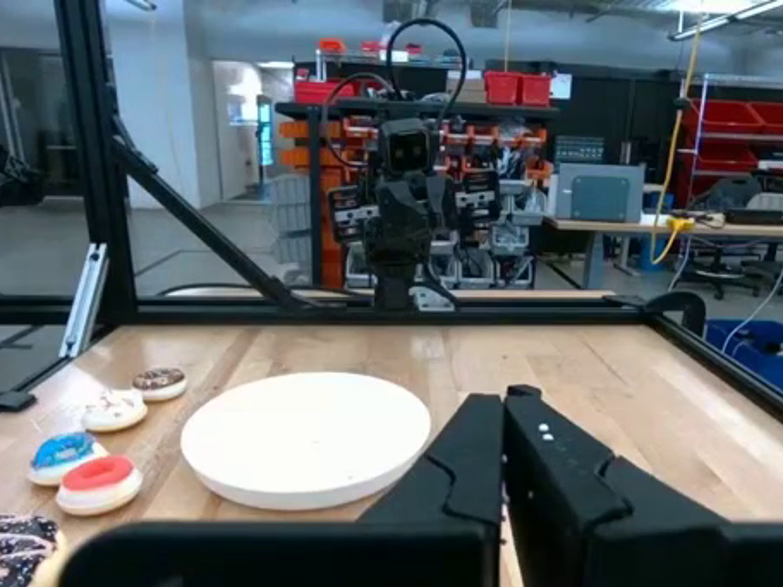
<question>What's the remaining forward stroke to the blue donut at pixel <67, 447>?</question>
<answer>0.25 metres more.</answer>
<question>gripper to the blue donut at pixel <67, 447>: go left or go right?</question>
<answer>Left, that's it.</answer>
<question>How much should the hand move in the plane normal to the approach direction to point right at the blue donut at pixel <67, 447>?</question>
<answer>It's 0.29 metres left and 0.18 metres down.</answer>
